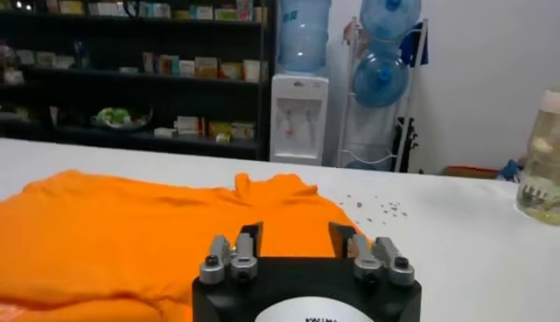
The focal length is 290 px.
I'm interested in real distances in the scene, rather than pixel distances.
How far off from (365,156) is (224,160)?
4.701ft

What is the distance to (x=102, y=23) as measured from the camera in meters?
1.85

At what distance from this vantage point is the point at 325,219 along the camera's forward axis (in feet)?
1.37

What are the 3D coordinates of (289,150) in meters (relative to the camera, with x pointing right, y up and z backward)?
(0.033, 0.073, -1.612)

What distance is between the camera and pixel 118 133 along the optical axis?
5.955ft

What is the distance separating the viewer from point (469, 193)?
0.52 metres

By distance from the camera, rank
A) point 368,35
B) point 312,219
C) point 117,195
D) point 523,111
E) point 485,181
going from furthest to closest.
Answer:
point 523,111, point 368,35, point 485,181, point 117,195, point 312,219

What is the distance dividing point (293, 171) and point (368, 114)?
137.9 centimetres

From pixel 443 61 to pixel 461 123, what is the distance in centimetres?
39.7

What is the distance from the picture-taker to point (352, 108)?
1816mm

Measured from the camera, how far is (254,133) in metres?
1.84

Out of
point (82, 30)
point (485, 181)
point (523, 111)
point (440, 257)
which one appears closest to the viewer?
point (440, 257)

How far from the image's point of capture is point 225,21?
156.6 cm

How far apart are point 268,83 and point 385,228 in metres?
1.49

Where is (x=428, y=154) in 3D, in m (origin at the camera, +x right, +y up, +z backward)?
(0.929, 0.062, -1.848)

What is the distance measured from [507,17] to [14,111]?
3261mm

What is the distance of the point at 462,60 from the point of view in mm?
1642

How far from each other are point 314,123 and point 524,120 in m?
1.28

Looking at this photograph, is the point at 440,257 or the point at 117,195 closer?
the point at 440,257

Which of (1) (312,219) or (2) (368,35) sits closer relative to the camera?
(1) (312,219)

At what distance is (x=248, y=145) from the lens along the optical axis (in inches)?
68.60

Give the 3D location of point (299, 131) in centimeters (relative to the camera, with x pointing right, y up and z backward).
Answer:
(8.9, 17.5, -156.9)

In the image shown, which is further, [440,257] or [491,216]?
[491,216]
